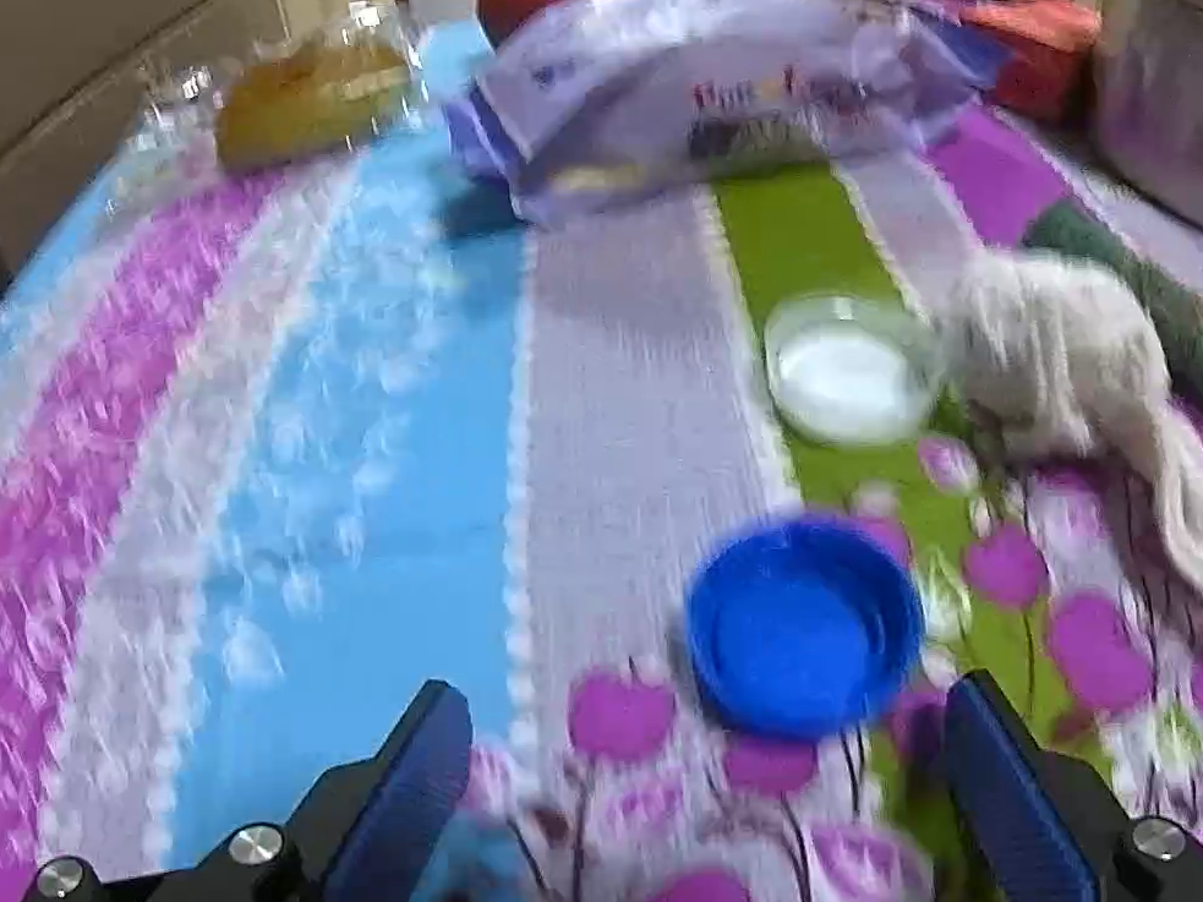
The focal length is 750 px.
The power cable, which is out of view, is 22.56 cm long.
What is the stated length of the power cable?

22.56 cm

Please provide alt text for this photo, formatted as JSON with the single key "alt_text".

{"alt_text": "A slightly blurred view between two gripper fingers of a round blue cap, a small clear and white round container, a pale stringy item and some packages."}

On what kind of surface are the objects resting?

A colourful striped, floral cloth

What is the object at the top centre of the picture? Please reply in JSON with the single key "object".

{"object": "shiny pale purple plastic package"}

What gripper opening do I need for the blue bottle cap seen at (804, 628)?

Best guess: 41 millimeters.

